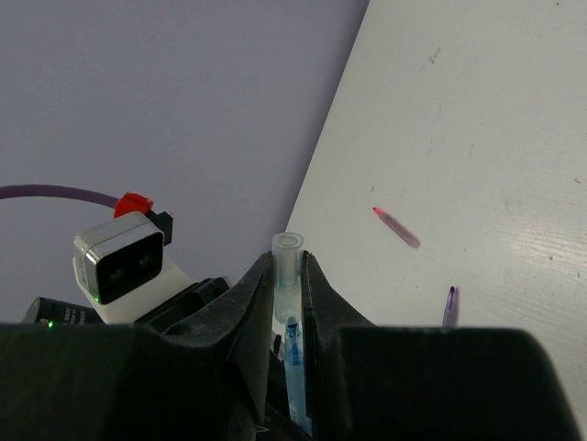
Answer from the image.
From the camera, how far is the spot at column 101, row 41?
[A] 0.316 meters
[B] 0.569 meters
B
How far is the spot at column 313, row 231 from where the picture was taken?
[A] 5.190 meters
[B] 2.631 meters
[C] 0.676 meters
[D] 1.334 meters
C
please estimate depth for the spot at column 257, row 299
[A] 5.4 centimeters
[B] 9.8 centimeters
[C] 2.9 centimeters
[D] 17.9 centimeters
B
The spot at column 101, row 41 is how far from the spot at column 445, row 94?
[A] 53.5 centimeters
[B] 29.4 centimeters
A
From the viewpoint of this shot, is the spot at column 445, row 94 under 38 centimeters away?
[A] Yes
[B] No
B
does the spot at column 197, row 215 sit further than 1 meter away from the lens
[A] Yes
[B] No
B
